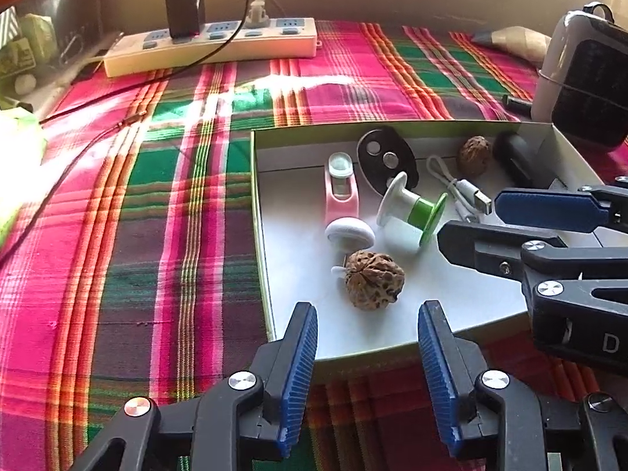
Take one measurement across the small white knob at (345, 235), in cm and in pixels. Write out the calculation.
Real size ≈ 2.3 cm
Endpoints: (328, 240), (371, 228)
Size in pixels = √((371 − 328)² + (240 − 228)²) = 45 px
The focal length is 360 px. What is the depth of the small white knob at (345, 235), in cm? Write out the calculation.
Depth = focal length × real size / size in pixels = 360 × 2.3 / 45 = 18.4 cm
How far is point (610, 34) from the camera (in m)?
0.228
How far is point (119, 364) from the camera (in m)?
0.136
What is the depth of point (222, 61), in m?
0.339
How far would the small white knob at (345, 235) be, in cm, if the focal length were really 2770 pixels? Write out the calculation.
Depth = focal length × real size / size in pixels = 2770 × 2.3 / 45 = 141.6 cm
